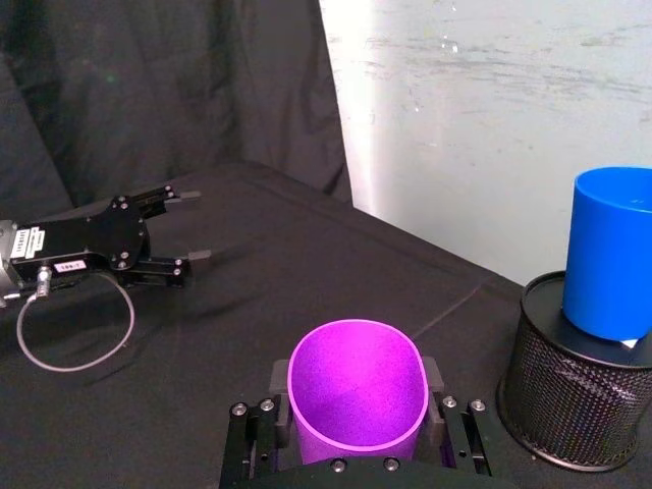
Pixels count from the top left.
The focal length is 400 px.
Query: What's the depth of the purple cup near x=355, y=392 in this frame in cm?
Result: I'd say 17.3 centimetres.
Query: Work out whether pixel x=218, y=250 or the blue cup near x=611, y=255 is the more distant one.
Result: It would be pixel x=218, y=250.
Query: what is distance between the blue cup near x=611, y=255 and pixel x=576, y=207
(in cm)
Result: roughly 2.9 centimetres
Query: Looking at this photo, what's the depth of pixel x=598, y=222 in cm?
Result: That's 19.1 centimetres.
Query: Estimate how far from the lens pixel x=257, y=434 is. (in cm)
Result: Somewhere near 13.3 centimetres.
Query: How far does pixel x=158, y=325 lie from the point of view of this shot in cm?
Result: Maybe 40.9 centimetres.
